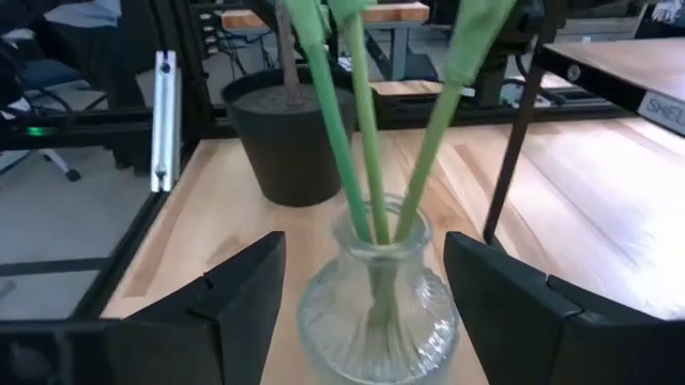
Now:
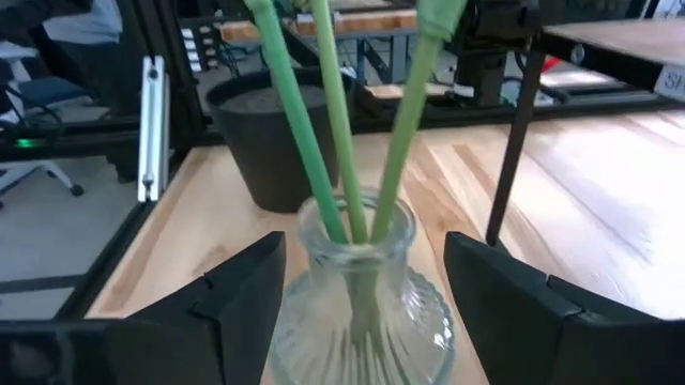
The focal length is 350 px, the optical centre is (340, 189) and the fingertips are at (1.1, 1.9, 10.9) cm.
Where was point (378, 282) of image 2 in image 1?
[397, 277]
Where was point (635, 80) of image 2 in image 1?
[620, 101]
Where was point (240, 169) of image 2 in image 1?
[251, 163]
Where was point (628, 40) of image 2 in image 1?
[619, 62]
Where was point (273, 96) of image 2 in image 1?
[284, 95]
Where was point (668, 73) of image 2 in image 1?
[650, 99]
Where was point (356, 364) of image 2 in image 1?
[380, 342]
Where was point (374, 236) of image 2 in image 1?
[396, 238]
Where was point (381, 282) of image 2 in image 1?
[400, 277]
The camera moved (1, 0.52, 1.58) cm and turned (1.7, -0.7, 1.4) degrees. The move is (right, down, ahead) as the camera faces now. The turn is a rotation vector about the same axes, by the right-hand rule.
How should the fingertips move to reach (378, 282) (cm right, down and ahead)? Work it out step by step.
Same point in image 1: (397, 277)
Lens distortion: small
Corrected for the turn = (397, 277) rotated by (-1.7, 0.7, -1.4) degrees = (404, 287)
Shift in x = 404 - 378 = 26 px
Pixels from centre = 404 - 340 = 64 px
Depth = (focal length * move right - pixels from centre * move ahead) / shift = (350 * 1 - 64 * 1.58) / 26 = (350 - 101.12) / 26 = 248.88 / 26 = 9.6 cm
Right of the camera = (x - centre x) * depth / focal length = (378 - 340) * 9.6 / 350 = 1.0 cm
Down from the camera = (y - centre y) * depth / focal length = (282 - 189) * 9.6 / 350 = 2.6 cm
From the fingertips = (right, down, depth) - fingertips = (1.0, 2.6, 9.6) - (1.1, 1.9, 10.9) = (-0.1, 0.7, -1.3) cm
Between the fingers? yes
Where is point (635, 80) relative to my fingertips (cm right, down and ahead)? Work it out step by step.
Same point in image 1: (620, 101)
Lens distortion: small
Corrected for the turn = (620, 101) rotated by (-1.7, 0.7, -1.4) degrees = (623, 104)
Shift in y = 104 - 80 = 24 px
Pixels from centre = 104 - 189 = -85 px
Depth = (focal length * move down - pixels from centre * move ahead) / shift = (350 * 0.52 - (-85) * 1.58) / 24 = (182 - (-134.3)) / 24 = 316.3 / 24 = 13.2 cm
Right of the camera ≈ 11.3 cm
Down from the camera ≈ -4.2 cm
From the fingertips = (right, down, depth) - fingertips = (11.3, -4.2, 13.2) - (1.1, 1.9, 10.9) = (10.2, -6.1, 2.3) cm
Between the fingers? no
